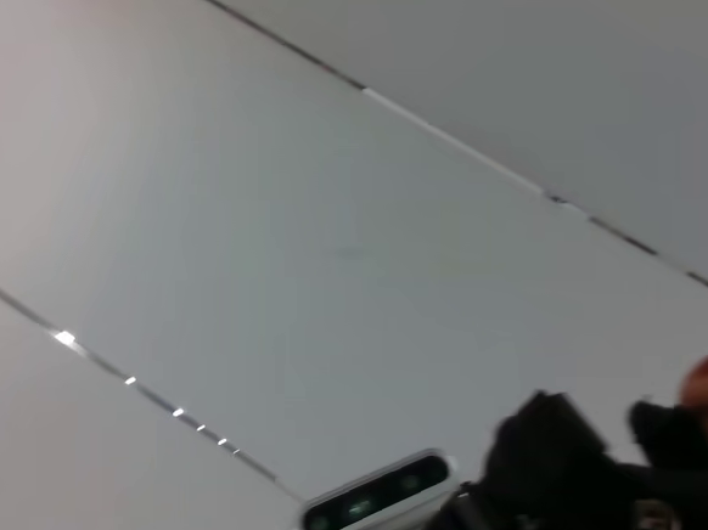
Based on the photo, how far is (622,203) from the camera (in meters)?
0.777

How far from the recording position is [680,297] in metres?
0.789

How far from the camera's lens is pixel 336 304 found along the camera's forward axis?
794 millimetres

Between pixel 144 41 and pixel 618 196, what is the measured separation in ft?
1.883

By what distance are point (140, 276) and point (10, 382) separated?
16.8 centimetres

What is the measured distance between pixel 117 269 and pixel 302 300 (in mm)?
204

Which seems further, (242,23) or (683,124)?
(242,23)

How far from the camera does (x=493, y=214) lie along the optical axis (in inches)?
32.08

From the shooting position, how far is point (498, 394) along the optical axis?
773 millimetres

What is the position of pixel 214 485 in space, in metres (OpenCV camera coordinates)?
(-0.140, 0.222, 0.750)

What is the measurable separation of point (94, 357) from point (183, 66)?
35.2cm

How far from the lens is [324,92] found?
85.6 centimetres

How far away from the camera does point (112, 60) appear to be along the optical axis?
2.897 ft

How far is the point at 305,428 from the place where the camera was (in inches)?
30.08

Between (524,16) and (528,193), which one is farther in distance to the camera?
(528,193)

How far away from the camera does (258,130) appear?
848 millimetres

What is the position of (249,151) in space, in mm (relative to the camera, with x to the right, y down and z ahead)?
(-118, -130, 842)

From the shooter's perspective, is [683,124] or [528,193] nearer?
[683,124]

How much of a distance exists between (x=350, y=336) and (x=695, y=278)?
1.230ft

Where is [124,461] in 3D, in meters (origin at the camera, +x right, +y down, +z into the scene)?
(-0.231, 0.198, 0.757)

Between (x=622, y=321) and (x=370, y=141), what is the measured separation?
0.339 metres
